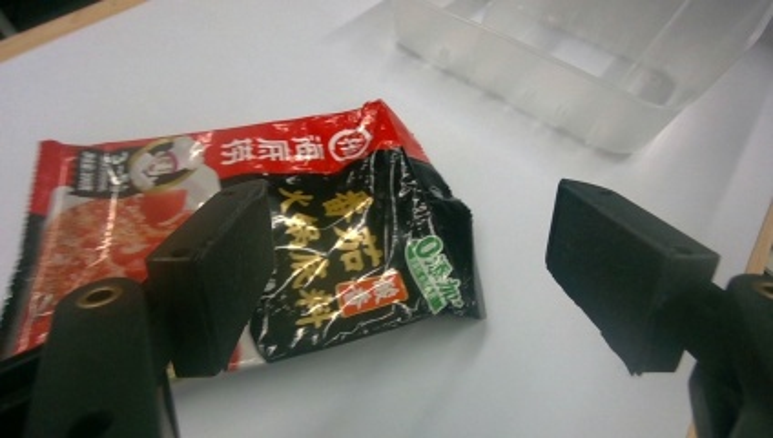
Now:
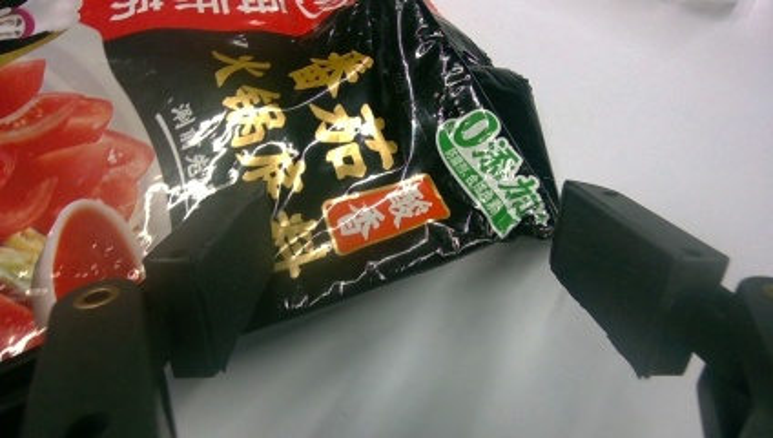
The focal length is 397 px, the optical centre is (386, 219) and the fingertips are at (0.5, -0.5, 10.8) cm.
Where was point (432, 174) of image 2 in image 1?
[401, 271]
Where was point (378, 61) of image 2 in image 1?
[375, 199]
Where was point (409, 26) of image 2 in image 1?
[397, 175]
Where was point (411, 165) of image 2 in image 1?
[389, 265]
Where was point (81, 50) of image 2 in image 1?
[206, 184]
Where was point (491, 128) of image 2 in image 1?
[437, 247]
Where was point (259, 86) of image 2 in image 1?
[306, 213]
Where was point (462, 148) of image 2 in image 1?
[419, 258]
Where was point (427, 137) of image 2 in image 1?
[400, 248]
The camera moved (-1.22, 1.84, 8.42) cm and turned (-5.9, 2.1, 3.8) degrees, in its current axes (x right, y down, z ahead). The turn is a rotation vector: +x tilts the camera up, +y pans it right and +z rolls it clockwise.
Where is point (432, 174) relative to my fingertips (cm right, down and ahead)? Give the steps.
Match in image 1: (401, 271)
Lens distortion: small
Without the rotation = (401, 271) rotated by (5.9, -2.1, -3.8) degrees = (388, 229)
Shift in y = 229 - 174 = 55 px
Pixels from centre = 229 - 219 = 10 px
Depth = (focal length × move down - pixels from centre × move ahead) / shift = (397 × 1.84 - 10 × 8.42) / 55 = (730.48 - 84.2) / 55 = 646.28 / 55 = 11.8 cm
Right of the camera = (x - centre x) × depth / focal length = (432 - 386) × 11.8 / 397 = 1.4 cm
Down from the camera = (y - centre y) × depth / focal length = (174 - 219) × 11.8 / 397 = -1.3 cm
From the fingertips = (right, down, depth) - fingertips = (1.4, -1.3, 11.8) - (0.5, -0.5, 10.8) = (0.9, -0.8, 1.0) cm
If I closed now, would that point be between the fingertips? maybe
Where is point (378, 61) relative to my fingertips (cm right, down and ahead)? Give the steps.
Match in image 1: (375, 199)
Lens distortion: small
Without the rotation = (375, 199) rotated by (5.9, -2.1, -3.8) degrees = (358, 159)
Shift in y = 159 - 61 = 98 px
Pixels from centre = 159 - 219 = -60 px
Depth = (focal length × move down - pixels from centre × move ahead) / shift = (397 × 1.84 - (-60) × 8.42) / 98 = (730.48 - (-505.2)) / 98 = 1235.68 / 98 = 12.6 cm
Right of the camera = (x - centre x) × depth / focal length = (378 - 386) × 12.6 / 397 = -0.3 cm
Down from the camera = (y - centre y) × depth / focal length = (61 - 219) × 12.6 / 397 = -5.0 cm
From the fingertips = (right, down, depth) - fingertips = (-0.3, -5.0, 12.6) - (0.5, -0.5, 10.8) = (-0.8, -4.5, 1.8) cm
If I closed now, would that point be between the fingertips? no
